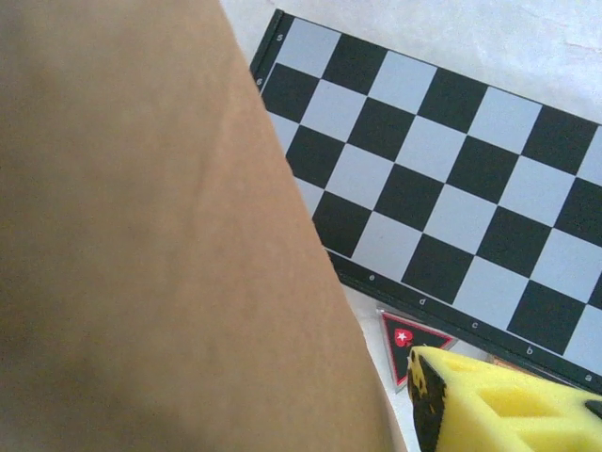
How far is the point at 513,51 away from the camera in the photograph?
0.31 m

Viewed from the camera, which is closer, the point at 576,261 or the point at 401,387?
the point at 576,261

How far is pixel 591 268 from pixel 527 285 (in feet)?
0.14

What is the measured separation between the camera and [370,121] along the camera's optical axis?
28.2 centimetres

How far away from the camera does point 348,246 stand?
27.8 centimetres

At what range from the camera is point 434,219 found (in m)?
0.27

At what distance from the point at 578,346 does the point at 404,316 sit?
116 mm

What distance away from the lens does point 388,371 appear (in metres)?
0.30

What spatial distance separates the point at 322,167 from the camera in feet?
0.93

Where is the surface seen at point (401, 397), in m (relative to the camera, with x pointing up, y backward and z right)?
(-0.140, -0.302, 0.086)

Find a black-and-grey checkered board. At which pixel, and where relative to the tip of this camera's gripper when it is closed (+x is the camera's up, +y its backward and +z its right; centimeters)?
(442, 179), offset (7.0, -17.8, 10.6)

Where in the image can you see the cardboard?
(160, 245)

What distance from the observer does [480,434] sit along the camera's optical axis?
0.184 ft

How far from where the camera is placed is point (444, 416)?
0.225ft

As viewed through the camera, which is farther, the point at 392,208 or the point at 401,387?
the point at 401,387

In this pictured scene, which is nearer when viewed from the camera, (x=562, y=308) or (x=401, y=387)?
(x=562, y=308)

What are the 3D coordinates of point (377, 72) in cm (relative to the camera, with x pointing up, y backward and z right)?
(11.9, -28.3, 6.2)

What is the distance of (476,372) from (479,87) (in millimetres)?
257

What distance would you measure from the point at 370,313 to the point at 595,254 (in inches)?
6.48
